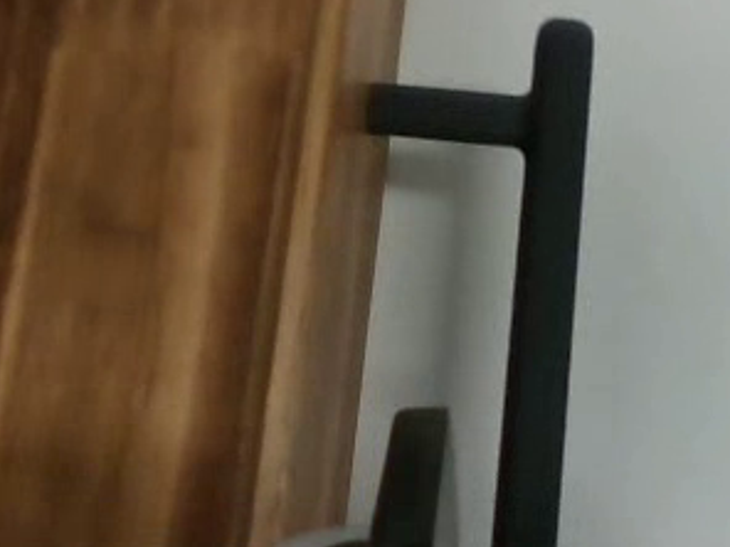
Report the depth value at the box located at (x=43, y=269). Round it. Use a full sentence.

The box located at (x=43, y=269) has a depth from the camera of 12 inches.

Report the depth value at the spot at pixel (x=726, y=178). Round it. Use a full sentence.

The spot at pixel (x=726, y=178) has a depth from the camera of 16 inches.

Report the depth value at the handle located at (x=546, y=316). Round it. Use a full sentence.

The handle located at (x=546, y=316) has a depth from the camera of 14 inches.

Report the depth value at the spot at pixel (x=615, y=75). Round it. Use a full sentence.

The spot at pixel (x=615, y=75) has a depth from the camera of 17 inches.

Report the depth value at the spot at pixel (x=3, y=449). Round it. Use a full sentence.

The spot at pixel (x=3, y=449) has a depth from the camera of 11 inches.

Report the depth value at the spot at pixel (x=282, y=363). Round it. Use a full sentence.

The spot at pixel (x=282, y=363) has a depth from the camera of 12 inches.

